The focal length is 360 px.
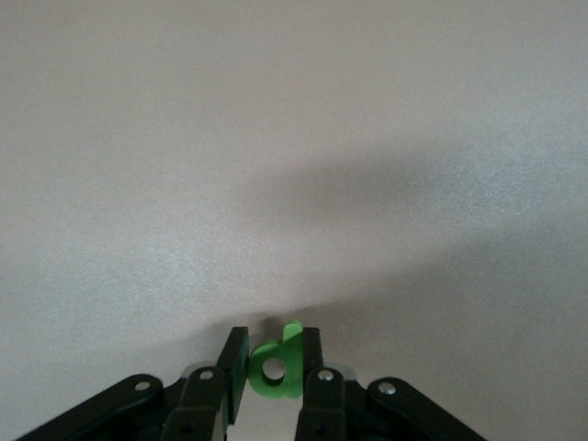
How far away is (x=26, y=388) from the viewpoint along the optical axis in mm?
176

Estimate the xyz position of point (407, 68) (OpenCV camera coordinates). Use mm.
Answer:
(55, -77, 175)

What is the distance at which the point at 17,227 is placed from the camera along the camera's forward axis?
0.18m

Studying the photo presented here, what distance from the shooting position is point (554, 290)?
17.1cm

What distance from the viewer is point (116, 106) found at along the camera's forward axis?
178mm

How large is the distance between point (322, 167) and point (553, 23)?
5.25 inches

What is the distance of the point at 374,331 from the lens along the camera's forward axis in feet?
0.57

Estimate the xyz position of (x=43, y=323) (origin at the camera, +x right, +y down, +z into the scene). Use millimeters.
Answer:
(-127, 50, 177)

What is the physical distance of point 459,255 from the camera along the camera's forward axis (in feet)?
0.57

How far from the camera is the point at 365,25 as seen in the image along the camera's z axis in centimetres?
17.6

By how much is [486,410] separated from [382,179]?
0.403 ft

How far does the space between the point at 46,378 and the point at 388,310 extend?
0.568 ft

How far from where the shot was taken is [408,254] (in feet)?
0.57

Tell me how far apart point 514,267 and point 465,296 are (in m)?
0.03
